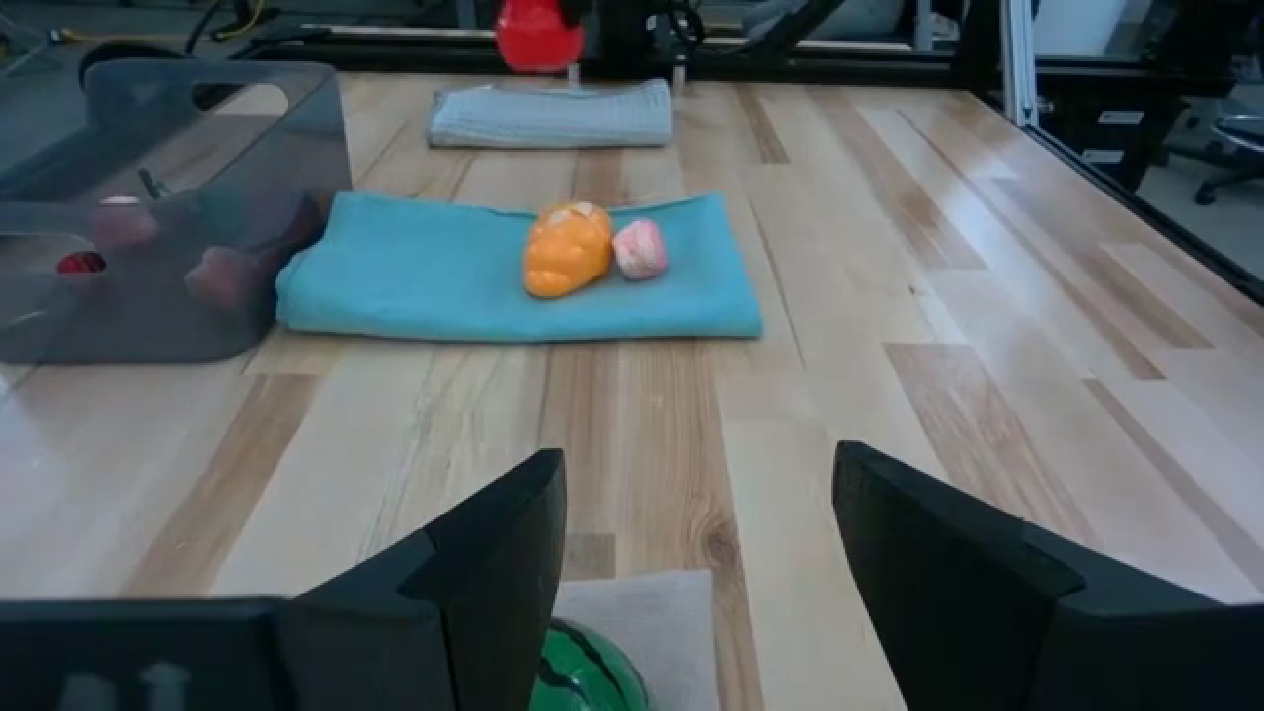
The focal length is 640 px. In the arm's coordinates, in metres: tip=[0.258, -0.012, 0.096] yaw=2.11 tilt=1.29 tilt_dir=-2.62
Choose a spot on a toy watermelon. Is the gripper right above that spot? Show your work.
Toy watermelon: pixel (589, 680)
Where the gripper would land: below the image
Offset right in the image ≈ -0.018 m
Offset up in the image ≈ -0.015 m, after correcting for the viewing angle (in raw pixels, the point is above the landing spot)
Image right, in the arm's axes = (cos(yaw), sin(yaw)) = (cos(2.11), sin(2.11)) = (-0.513, 0.858)
Image up, in the arm's axes = (-sin(yaw), cos(yaw)) = (-0.858, -0.513)
Move = offset right * image right + offset up * image up = -0.018 * (-0.513, 0.858) + (-0.015) * (-0.858, -0.513) = (0.022, -0.008) m
New position = tip + move = (0.258, -0.012) + (0.022, -0.008) = (0.280, -0.020) m
Length of the move = sqrt(0.022^2 + (-0.008)^2) = 0.023 m
Lined up (within 0.02 m)? 0.023 >= 0.02, so no
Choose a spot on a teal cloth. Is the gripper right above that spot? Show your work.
Teal cloth: pixel (409, 269)
Where the gripper would land: below the image
Offset right in the image ≈ -0.127 m
Offset up in the image ≈ 0.220 m
Image right, in the arm's axes = (cos(yaw), sin(yaw)) = (cos(2.11), sin(2.11)) = (-0.513, 0.858)
Image up, in the arm's axes = (-sin(yaw), cos(yaw)) = (-0.858, -0.513)
Move = offset right * image right + offset up * image up = -0.127 * (-0.513, 0.858) + 0.220 * (-0.858, -0.513) = (-0.124, -0.222) m
New position = tip + move = (0.258, -0.012) + (-0.124, -0.222) = (0.134, -0.234) m
Length of the move = sqrt((-0.124)^2 + (-0.222)^2) = 0.254 m
Lined up (within 0.02 m)? 0.254 >= 0.02, so no
